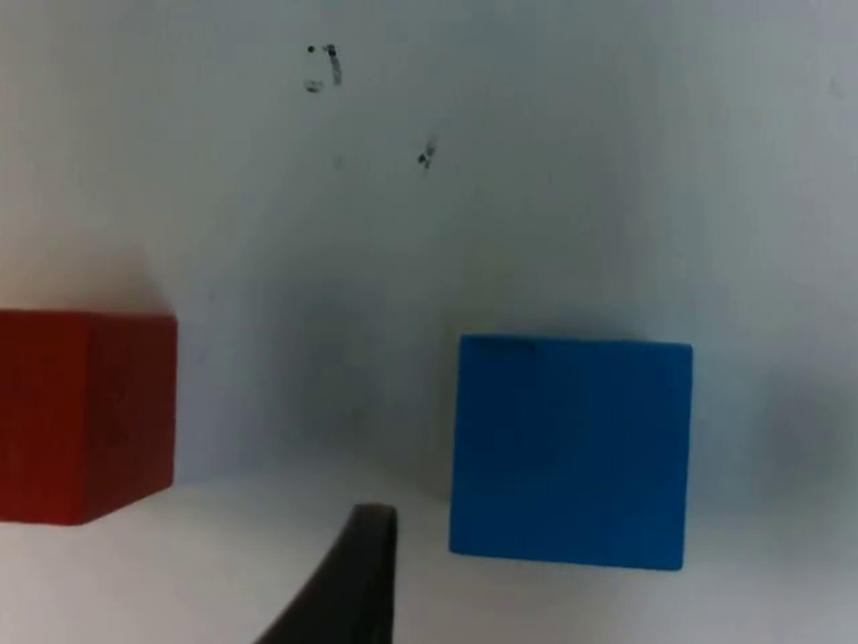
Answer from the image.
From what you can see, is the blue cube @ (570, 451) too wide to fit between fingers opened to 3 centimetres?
Yes
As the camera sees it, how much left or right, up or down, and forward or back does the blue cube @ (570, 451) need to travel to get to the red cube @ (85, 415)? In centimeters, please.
10.9 centimetres left, 0.7 centimetres up, 1.3 centimetres forward
